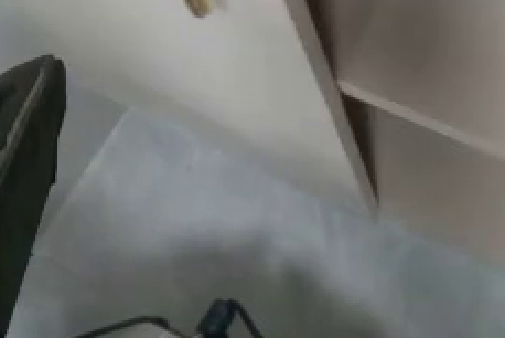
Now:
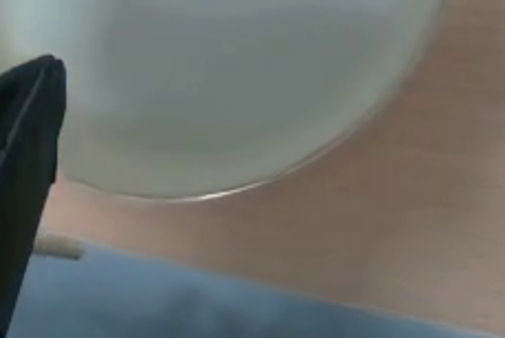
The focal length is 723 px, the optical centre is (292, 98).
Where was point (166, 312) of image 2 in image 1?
[240, 235]
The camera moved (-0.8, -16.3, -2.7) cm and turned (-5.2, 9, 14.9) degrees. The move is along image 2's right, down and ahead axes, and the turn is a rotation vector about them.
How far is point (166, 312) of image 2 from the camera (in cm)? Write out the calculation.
Match in image 1: (240, 235)
Lens distortion: small
Corrected for the turn = (240, 235) rotated by (5.2, -9, -14.9) degrees = (156, 194)
Parallax in y = 194 - 312 = -118 px
Pixels from centre = 194 - 98 = 96 px
Depth = (focal length × move down - pixels from centre × move ahead) / parallax = (723 × (-16.3) - 96 × (-2.7)) / (-118) = (-11784.9 - (-259.2)) / (-118) = -11525.7 / (-118) = 97.7 cm
